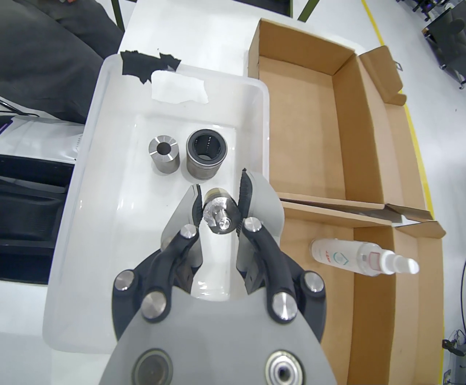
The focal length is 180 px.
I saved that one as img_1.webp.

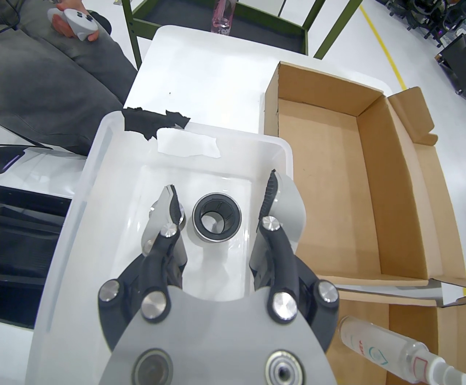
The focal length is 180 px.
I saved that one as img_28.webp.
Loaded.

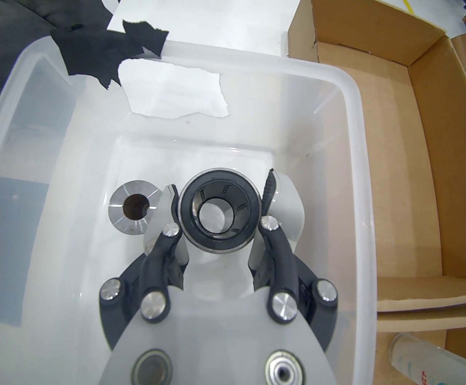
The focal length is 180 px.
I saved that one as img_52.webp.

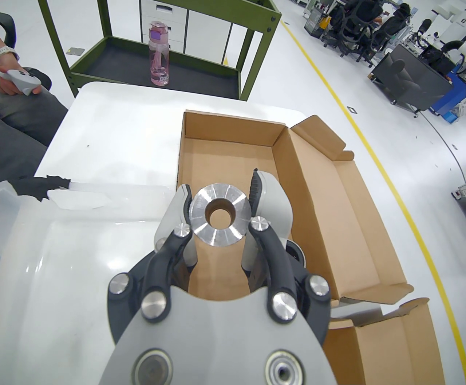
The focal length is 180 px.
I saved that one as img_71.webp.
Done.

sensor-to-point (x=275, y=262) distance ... 7.2 cm
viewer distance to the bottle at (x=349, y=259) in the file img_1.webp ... 20.9 cm
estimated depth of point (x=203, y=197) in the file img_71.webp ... 11.6 cm
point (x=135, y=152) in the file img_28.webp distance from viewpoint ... 23.1 cm
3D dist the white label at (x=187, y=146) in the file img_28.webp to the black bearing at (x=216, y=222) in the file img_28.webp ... 11.1 cm
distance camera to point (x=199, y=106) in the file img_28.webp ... 30.9 cm
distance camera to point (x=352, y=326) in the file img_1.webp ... 26.9 cm
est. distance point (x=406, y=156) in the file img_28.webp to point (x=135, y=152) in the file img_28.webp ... 41.2 cm
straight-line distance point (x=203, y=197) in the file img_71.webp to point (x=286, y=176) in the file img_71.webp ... 26.8 cm
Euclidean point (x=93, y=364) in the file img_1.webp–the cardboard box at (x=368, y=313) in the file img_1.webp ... 40.7 cm
